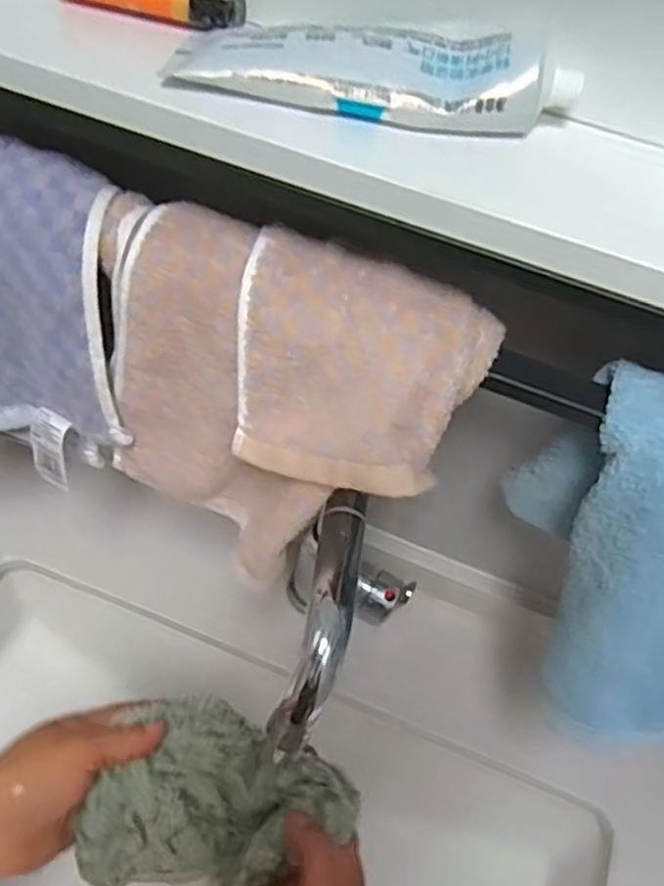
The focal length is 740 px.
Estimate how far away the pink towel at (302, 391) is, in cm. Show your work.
Edges: (113, 350), (500, 350)
True size ≈ 19.8 cm
Size in the image = 500 - 113 = 387 px
Depth = focal length × true size / size in the image = 740 × 19.8 / 387 = 37.9 cm
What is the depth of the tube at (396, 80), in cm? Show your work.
Edges: (169, 58), (580, 90)
True size ≈ 16.2 cm
Size in the image = √((580 - 169)² + (90 - 58)²) = 412 px
Depth = focal length × true size / size in the image = 740 × 16.2 / 412 = 29.1 cm
